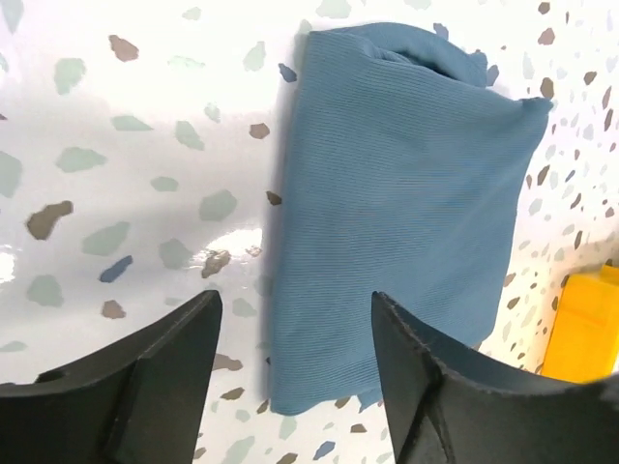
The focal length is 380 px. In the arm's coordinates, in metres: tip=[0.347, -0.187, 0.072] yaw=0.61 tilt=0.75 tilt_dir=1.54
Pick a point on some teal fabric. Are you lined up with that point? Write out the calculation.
Teal fabric: pixel (409, 157)
Going straight down, the gripper lands at: (242, 254)
Gap right in the picture: about 0.087 m
Gap up in the picture: about 0.050 m
Picture right, in the arm's axes = (cos(yaw), sin(yaw)) = (cos(0.61), sin(0.61)) = (0.820, 0.573)
Picture up, in the arm's axes = (-sin(yaw), cos(yaw)) = (-0.573, 0.820)
Move = gap right * picture right + gap up * picture up = 0.087 * (0.820, 0.573) + 0.050 * (-0.573, 0.820) = (0.043, 0.091) m
Goal = tip + move = (0.347, -0.187) + (0.043, 0.091) = (0.390, -0.096) m
Length of the move = sqrt(0.043^2 + 0.091^2) = 0.101 m
Lined up (within 0.02 m)? 0.101 >= 0.02, so no
